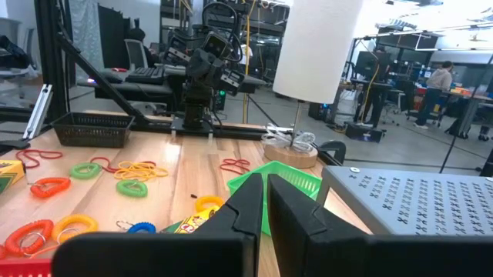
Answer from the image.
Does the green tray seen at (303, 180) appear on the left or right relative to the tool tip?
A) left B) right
B)
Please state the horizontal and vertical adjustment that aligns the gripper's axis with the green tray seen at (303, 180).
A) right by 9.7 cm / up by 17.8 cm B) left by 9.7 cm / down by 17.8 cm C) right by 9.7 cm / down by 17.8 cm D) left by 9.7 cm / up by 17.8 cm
C)
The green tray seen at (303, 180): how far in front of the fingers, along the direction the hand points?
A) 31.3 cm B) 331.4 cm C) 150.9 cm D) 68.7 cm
A)
